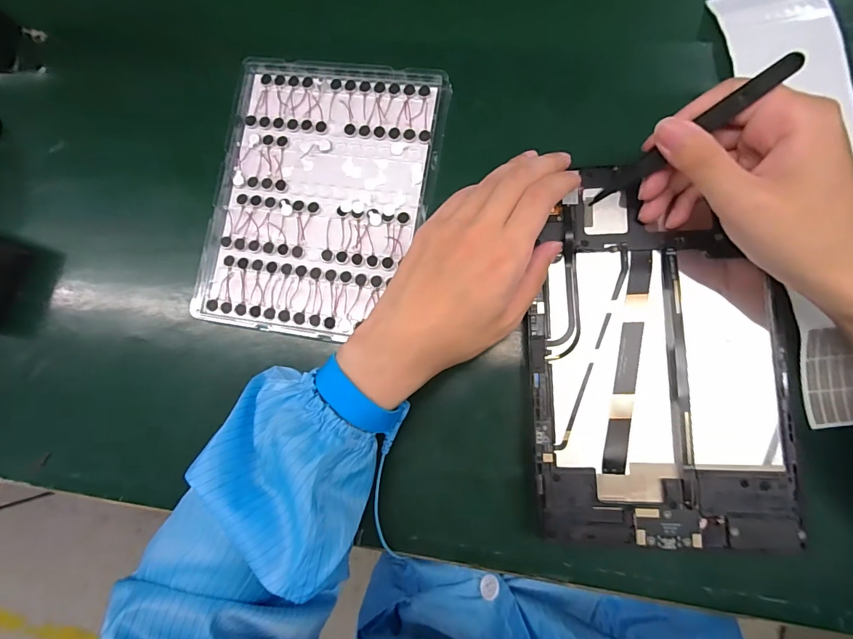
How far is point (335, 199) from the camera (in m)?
0.312
